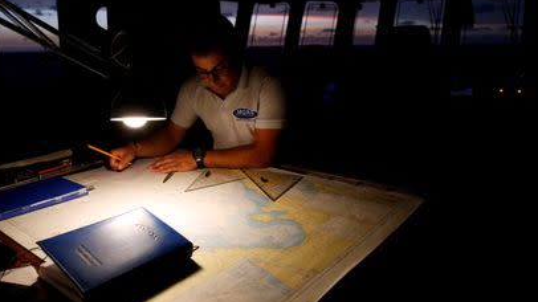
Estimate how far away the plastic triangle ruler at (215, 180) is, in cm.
215.0
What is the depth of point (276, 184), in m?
2.070
